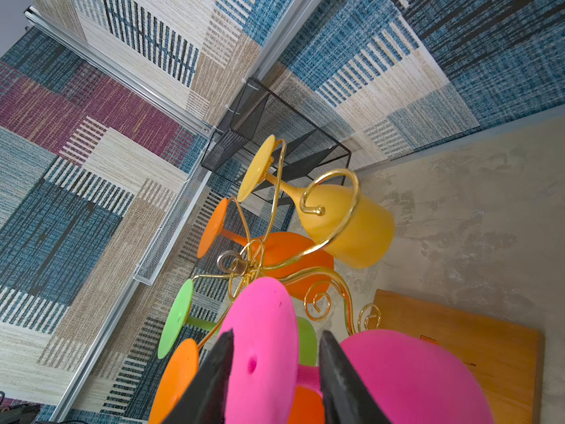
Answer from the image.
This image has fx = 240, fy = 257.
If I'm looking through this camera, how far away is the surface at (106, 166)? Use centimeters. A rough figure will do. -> Around 70cm.
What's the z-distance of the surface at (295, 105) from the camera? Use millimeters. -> Maybe 607mm.
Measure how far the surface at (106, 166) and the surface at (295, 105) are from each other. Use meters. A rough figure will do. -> 0.58m or so.
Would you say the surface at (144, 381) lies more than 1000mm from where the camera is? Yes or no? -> No.
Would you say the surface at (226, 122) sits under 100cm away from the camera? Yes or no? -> Yes.
